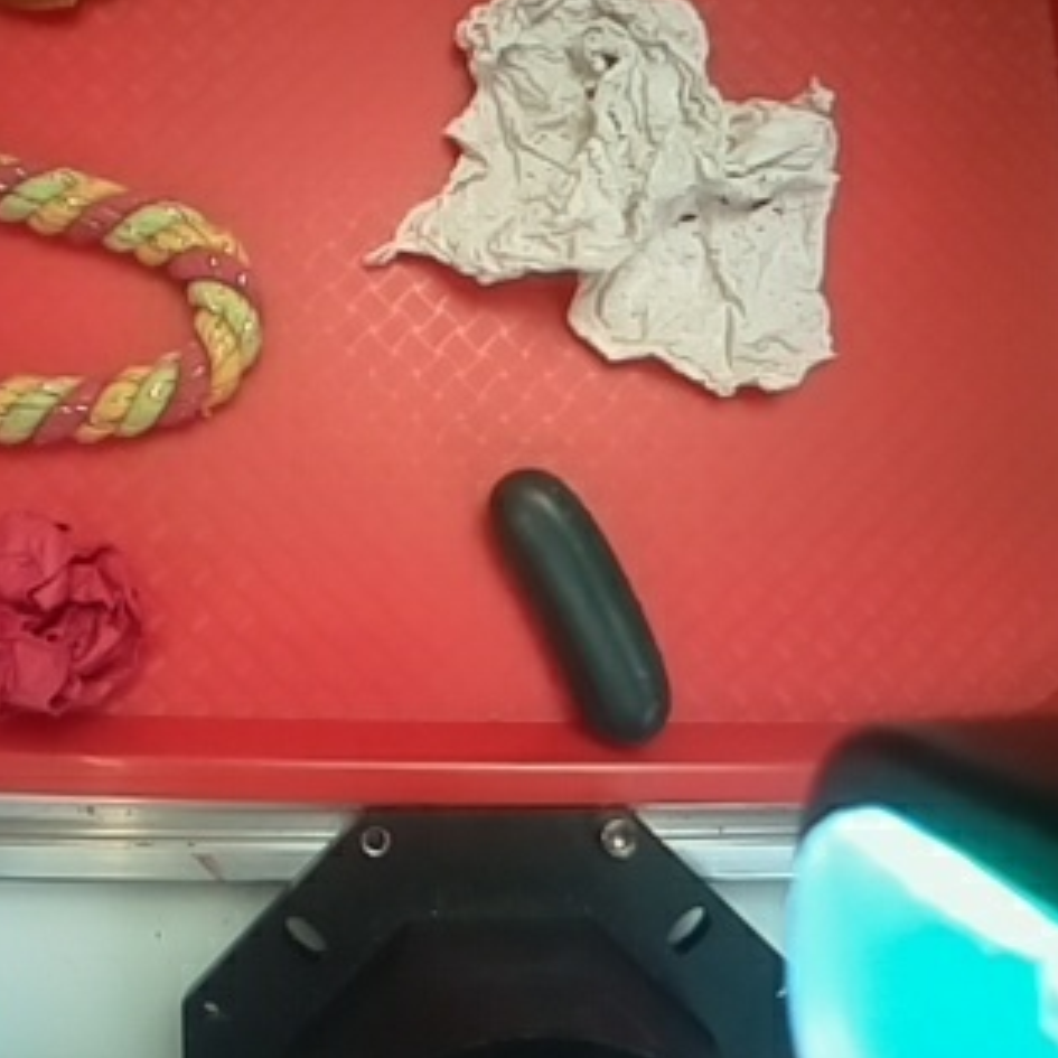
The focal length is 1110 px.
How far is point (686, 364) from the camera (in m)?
0.29
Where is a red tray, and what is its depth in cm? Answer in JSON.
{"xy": [989, 25], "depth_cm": 30.5}
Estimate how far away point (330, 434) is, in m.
0.29
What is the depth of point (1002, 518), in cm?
29.2
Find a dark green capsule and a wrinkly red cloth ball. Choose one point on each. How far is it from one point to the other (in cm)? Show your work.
Dark green capsule: at (582, 599), depth ≈ 27.2 cm
Wrinkly red cloth ball: at (45, 619), depth ≈ 25.6 cm
Difference across the image ≈ 12.7 cm
Depth difference = 27.2 − 25.6 = 1.6 cm
Distance = √(difference across the image² + depth difference²) = √(12.7² + 1.6²) = 12.8 cm
